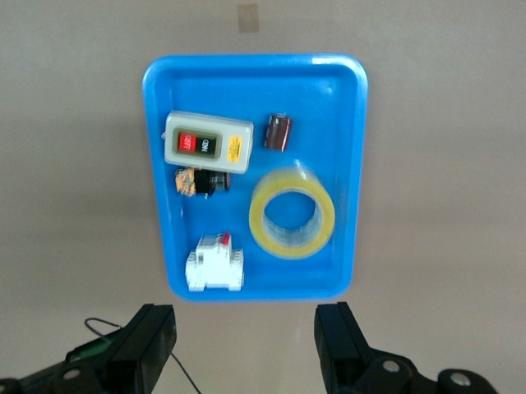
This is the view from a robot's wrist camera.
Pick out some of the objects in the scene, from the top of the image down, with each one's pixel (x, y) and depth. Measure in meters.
1. blue plastic tray: [309, 110], 0.404 m
2. brown cylindrical capacitor: [279, 128], 0.387 m
3. yellow tape roll: [305, 241], 0.425 m
4. white circuit breaker: [214, 263], 0.439 m

